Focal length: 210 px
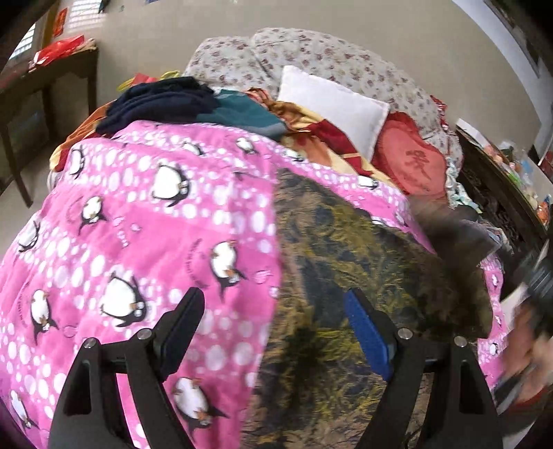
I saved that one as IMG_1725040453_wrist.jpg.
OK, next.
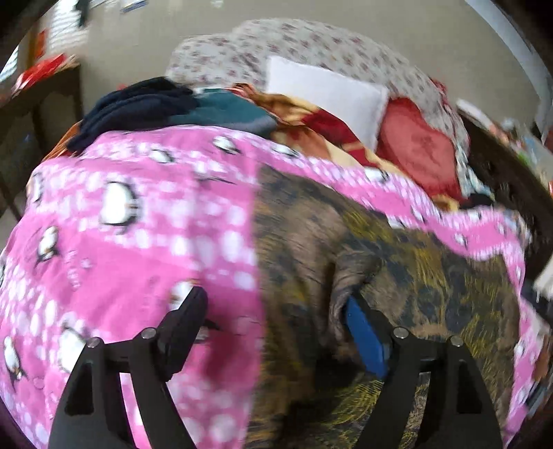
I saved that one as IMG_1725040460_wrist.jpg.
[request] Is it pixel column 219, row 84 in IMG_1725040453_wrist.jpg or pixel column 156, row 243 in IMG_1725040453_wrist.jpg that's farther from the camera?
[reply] Pixel column 219, row 84 in IMG_1725040453_wrist.jpg
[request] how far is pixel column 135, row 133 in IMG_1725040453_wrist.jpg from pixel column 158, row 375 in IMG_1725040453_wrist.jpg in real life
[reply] 41.4 centimetres
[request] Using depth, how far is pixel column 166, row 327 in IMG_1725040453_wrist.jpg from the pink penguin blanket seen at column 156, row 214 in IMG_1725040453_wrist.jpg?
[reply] 17.5 centimetres
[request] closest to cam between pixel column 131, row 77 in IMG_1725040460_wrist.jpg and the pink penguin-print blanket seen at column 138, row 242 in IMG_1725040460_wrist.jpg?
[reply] The pink penguin-print blanket seen at column 138, row 242 in IMG_1725040460_wrist.jpg
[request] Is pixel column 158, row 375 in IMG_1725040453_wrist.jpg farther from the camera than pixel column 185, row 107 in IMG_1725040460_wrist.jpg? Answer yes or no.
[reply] No
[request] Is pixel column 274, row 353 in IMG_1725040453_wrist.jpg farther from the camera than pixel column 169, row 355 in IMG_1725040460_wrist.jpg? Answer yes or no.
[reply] Yes
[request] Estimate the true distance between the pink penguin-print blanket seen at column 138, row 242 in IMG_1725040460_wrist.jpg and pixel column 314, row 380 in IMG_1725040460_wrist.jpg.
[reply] 16.6 centimetres
